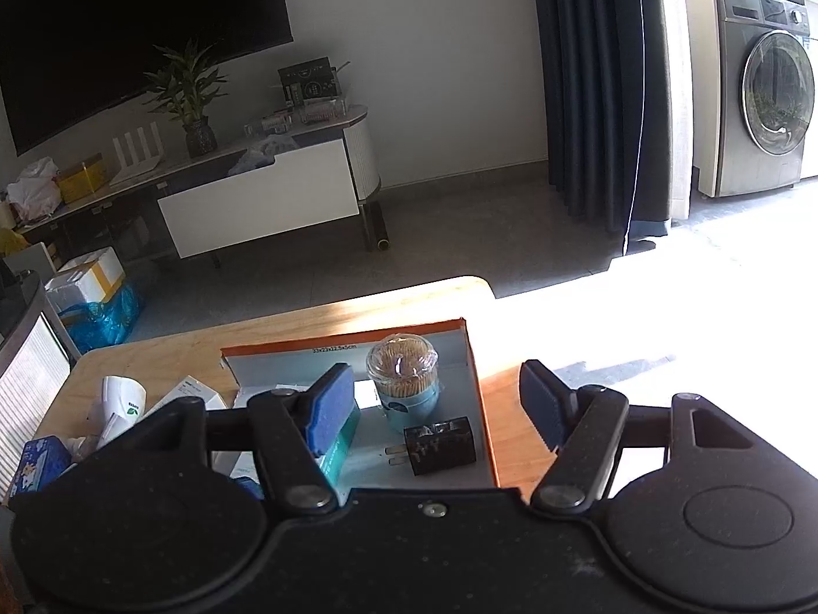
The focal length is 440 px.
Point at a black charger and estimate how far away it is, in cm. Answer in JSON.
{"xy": [438, 445], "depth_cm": 26.5}
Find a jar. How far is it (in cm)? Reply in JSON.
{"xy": [402, 370], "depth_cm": 28.3}
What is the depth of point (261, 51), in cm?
130.8
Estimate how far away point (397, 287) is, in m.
1.205
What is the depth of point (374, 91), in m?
1.458
